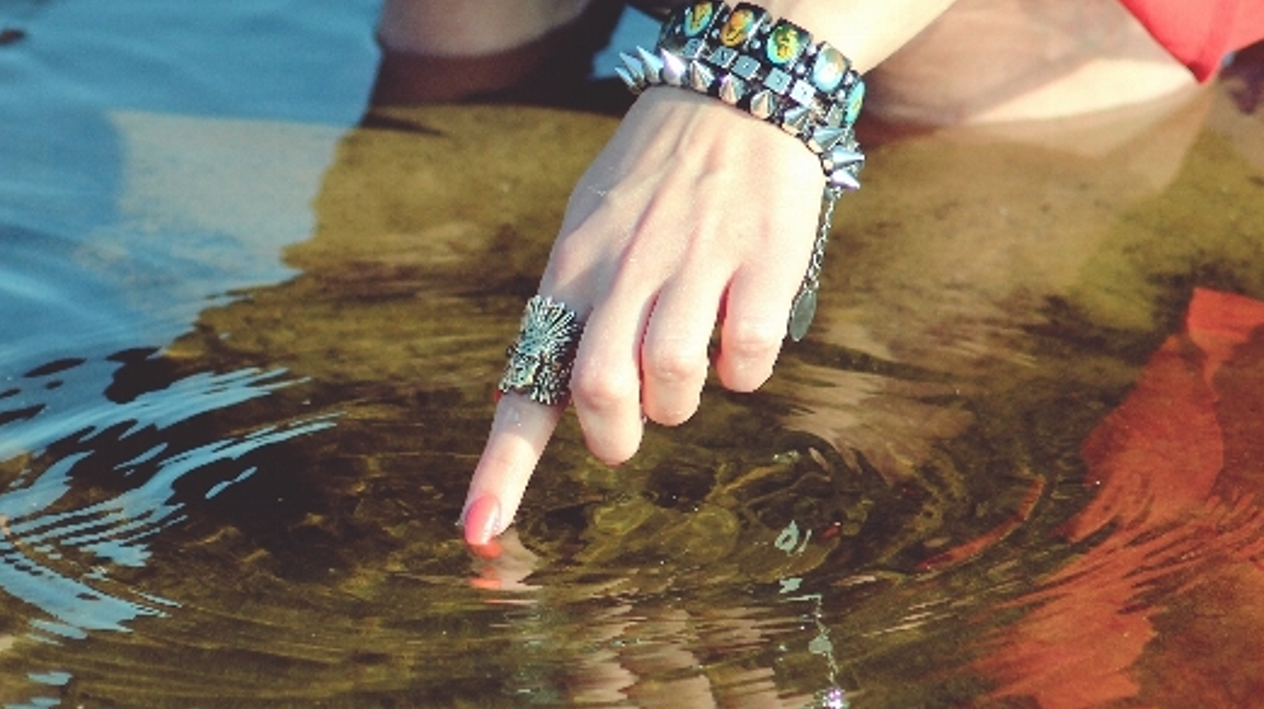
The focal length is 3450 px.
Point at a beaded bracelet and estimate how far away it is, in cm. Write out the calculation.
Position in the image: (768, 95)
Edges: (698, 1), (834, 214)
Span in pixels = √((834 − 698)² + (214 − 1)²) = 253 px
True span ≈ 7.2 cm
Distance from the camera = focal length × true span ÷ span in pixels = 3450 × 7.2 ÷ 253 = 98.2 cm
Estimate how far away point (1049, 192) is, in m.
1.360
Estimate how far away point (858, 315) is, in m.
1.243
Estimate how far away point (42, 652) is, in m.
1.026
